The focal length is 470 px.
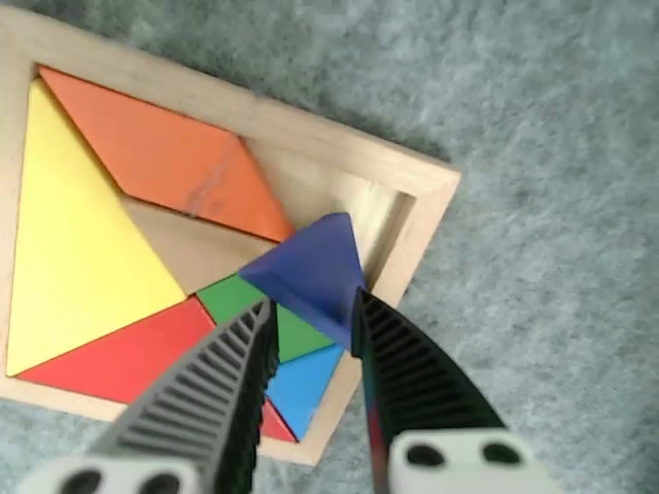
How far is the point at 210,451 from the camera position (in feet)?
0.251

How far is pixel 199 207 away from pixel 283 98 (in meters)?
0.036

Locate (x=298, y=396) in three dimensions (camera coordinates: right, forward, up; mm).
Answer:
(-7, 158, -53)

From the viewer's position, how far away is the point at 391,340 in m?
0.103

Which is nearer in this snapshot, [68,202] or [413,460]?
[413,460]

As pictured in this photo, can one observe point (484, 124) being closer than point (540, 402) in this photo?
Yes

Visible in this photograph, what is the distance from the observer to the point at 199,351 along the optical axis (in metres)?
0.100

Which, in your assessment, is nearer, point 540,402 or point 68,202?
point 68,202

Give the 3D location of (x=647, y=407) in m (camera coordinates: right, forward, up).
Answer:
(0.123, 0.175, -0.062)

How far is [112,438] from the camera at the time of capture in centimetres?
7.9

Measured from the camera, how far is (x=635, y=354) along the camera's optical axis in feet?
0.525

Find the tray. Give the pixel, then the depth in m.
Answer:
[309,141], 0.115 m

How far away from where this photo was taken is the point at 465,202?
0.127 m

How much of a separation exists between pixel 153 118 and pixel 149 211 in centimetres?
2.4

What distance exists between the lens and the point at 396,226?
129mm

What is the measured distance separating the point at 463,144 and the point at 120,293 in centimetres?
10.3

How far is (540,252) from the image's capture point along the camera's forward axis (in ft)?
0.448

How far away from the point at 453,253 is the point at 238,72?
0.253 ft

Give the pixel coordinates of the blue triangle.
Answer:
[309, 262]
